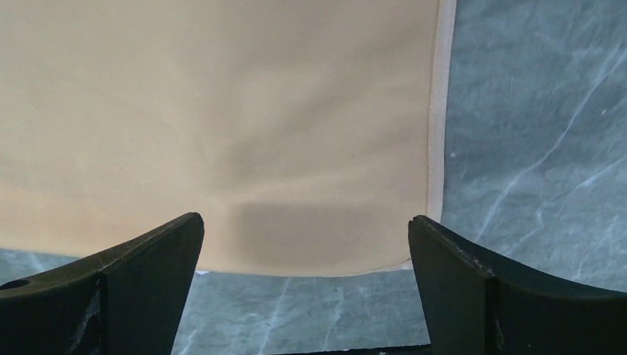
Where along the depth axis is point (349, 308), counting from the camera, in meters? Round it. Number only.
0.21
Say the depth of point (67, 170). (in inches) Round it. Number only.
7
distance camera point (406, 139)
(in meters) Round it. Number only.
0.17
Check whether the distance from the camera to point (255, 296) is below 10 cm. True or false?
false
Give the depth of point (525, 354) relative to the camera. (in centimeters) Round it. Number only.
7
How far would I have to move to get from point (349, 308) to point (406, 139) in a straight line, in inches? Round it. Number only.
4
